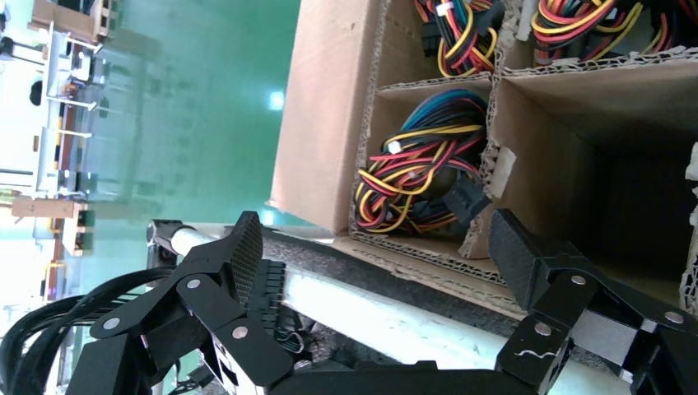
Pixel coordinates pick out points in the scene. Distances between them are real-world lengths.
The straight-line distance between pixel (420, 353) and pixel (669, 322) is 3.8 inches.
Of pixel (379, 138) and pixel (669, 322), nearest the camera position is pixel (669, 322).
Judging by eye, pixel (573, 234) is 11.1 inches from the camera.
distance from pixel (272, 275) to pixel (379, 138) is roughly 4.5 inches
